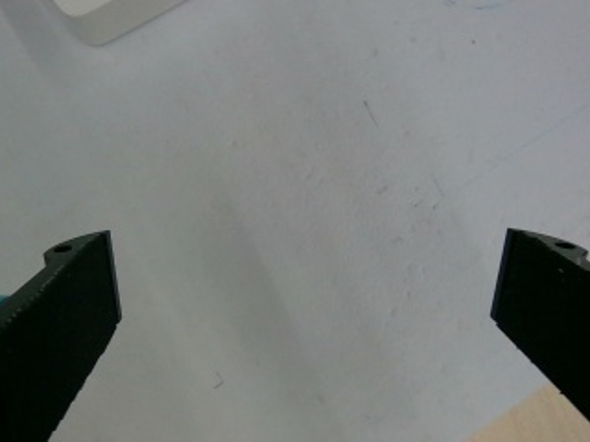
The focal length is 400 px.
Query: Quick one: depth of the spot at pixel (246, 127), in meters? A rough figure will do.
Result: 0.20
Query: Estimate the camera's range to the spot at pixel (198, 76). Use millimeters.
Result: 192
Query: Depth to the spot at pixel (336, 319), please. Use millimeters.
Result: 208
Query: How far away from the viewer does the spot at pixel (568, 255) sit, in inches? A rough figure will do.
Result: 3
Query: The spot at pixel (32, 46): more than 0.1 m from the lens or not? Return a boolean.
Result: true
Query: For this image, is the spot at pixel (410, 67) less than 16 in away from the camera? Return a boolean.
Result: true
